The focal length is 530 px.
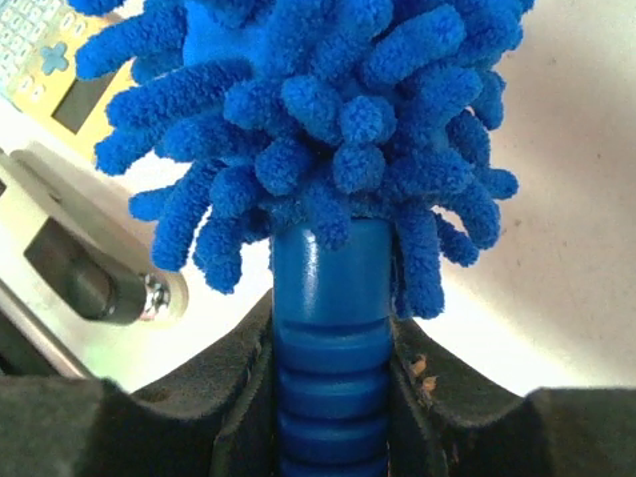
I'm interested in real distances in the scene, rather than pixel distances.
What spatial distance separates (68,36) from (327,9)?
0.30 metres

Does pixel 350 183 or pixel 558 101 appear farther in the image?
pixel 558 101

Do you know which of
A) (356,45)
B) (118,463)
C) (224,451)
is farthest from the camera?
(356,45)

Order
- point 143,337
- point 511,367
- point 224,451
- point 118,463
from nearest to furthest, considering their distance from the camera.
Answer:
point 118,463, point 224,451, point 511,367, point 143,337

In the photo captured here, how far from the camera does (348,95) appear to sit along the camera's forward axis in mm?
90

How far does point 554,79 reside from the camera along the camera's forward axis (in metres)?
0.27

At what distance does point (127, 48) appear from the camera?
0.321 feet

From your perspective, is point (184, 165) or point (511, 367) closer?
point (511, 367)

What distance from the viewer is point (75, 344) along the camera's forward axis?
32.4 centimetres

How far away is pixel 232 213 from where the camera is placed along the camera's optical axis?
9.4cm

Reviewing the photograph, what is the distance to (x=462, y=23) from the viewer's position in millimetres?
83

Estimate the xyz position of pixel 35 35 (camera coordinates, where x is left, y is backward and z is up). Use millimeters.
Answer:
(173, -330, 125)

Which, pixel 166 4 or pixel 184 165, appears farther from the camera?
pixel 184 165

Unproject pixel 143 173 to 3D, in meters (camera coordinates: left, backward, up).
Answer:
(0.105, -0.323, 0.039)

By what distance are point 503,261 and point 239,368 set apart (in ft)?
0.70

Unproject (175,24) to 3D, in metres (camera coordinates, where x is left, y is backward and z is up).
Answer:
(0.025, -0.096, 0.038)

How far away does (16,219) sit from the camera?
28.6 cm

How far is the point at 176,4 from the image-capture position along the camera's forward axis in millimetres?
95

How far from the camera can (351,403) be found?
0.10m

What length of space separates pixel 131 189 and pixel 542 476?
1.046 feet

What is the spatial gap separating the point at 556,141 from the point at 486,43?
20.8 centimetres

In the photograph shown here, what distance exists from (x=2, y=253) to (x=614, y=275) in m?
0.36
